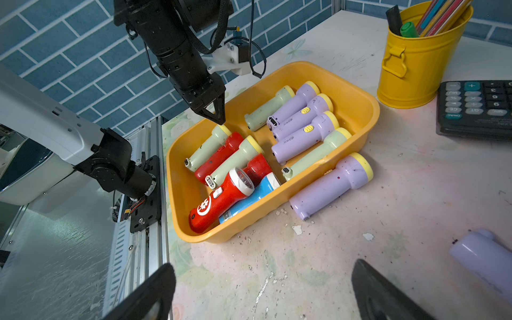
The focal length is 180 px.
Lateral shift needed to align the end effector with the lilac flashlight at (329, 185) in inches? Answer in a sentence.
Compared with the fingertips, the lilac flashlight at (329, 185) sits off to the side by 4.0 inches to the right.
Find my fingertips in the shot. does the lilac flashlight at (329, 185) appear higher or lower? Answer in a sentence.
The lilac flashlight at (329, 185) is higher in the shot.
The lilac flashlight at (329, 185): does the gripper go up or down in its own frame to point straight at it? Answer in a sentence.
In the tool frame, pointing straight at the lilac flashlight at (329, 185) requires the gripper to move down.
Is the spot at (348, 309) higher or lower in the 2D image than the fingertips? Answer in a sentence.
In the 2D image, the spot at (348, 309) appears lower than the fingertips.
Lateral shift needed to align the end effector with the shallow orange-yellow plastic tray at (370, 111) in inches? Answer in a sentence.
Compared with the fingertips, the shallow orange-yellow plastic tray at (370, 111) sits off to the side by 6.5 inches to the right.
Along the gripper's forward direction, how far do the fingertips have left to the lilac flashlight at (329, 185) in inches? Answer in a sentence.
For the fingertips to be even with the lilac flashlight at (329, 185), the arm must advance 6.3 inches.
